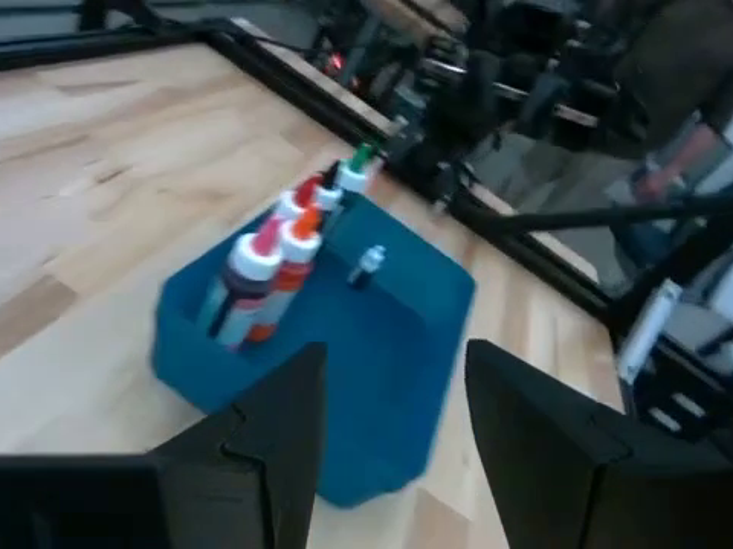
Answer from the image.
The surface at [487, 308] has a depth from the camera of 0.590 metres.
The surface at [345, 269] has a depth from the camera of 0.494 metres.
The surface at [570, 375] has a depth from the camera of 0.581 metres.
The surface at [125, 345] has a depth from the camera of 0.313 metres.
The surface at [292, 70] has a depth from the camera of 0.758 metres.
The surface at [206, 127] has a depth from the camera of 0.548 metres.
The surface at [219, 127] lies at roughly 0.562 metres from the camera.
